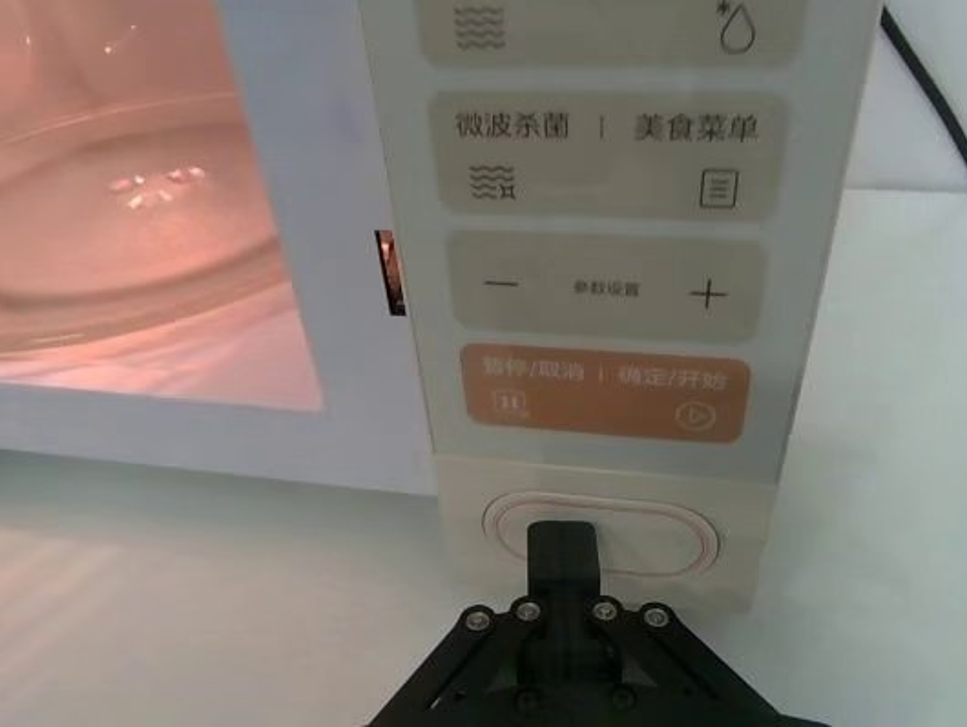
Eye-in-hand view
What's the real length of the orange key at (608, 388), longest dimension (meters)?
0.059 m
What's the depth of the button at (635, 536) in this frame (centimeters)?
17.3 cm
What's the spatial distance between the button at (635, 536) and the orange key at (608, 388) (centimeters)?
4.7 cm
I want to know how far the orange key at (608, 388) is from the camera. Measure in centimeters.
14.9 cm
